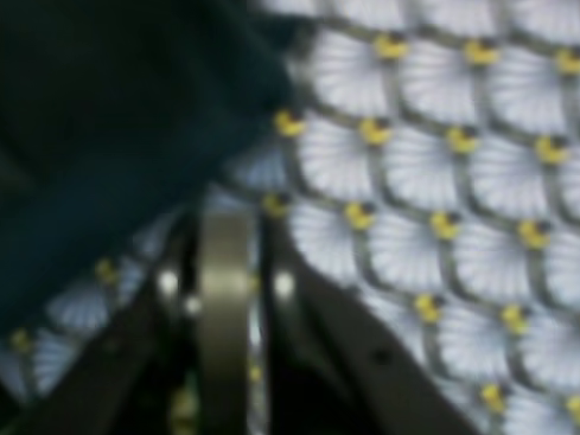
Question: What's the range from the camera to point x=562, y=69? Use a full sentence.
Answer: The range from the camera to point x=562, y=69 is 21.2 cm.

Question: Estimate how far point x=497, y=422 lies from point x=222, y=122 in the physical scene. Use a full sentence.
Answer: The distance from point x=222, y=122 to point x=497, y=422 is 13.2 cm.

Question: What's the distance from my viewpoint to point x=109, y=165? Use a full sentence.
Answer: The z-distance from the camera to point x=109, y=165 is 20.8 cm.

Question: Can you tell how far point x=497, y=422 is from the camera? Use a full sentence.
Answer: Point x=497, y=422 has a depth from the camera of 21.2 cm.

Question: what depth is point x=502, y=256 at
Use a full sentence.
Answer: Measured from the camera, point x=502, y=256 is 21.3 cm away.

